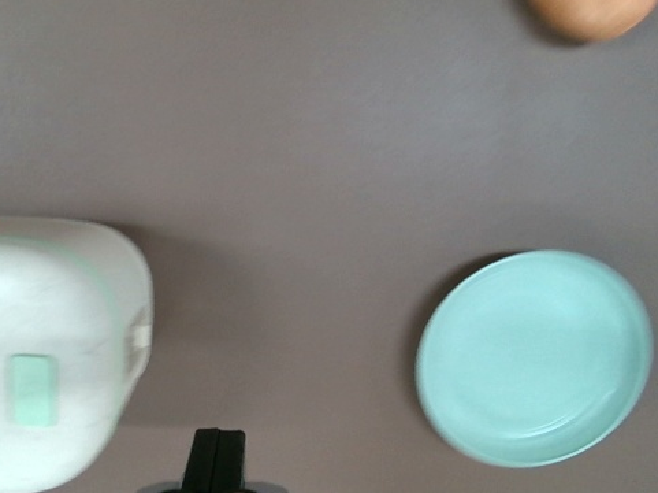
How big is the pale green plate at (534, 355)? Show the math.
Real size ≈ 20.6 cm
Opposite edges: (432, 420), (638, 296)
Size in the image = √((638 - 432)² + (420 - 296)²) = 240 px
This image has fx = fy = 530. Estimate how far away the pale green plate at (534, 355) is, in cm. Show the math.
Depth = focal length · real size / size in the image = 530 · 20.6 / 240 = 45.5 cm
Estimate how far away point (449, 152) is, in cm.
45.1
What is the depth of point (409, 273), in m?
0.471
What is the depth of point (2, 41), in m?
0.442
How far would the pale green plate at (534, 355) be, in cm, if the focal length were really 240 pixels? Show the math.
Depth = focal length · real size / size in the image = 240 · 20.6 / 240 = 20.6 cm
